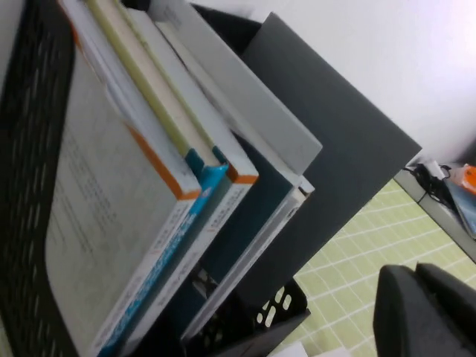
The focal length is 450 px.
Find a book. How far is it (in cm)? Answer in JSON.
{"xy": [271, 119], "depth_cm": 33.4}
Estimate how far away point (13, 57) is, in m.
0.408
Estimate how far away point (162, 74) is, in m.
0.305
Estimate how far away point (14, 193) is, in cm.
42.1
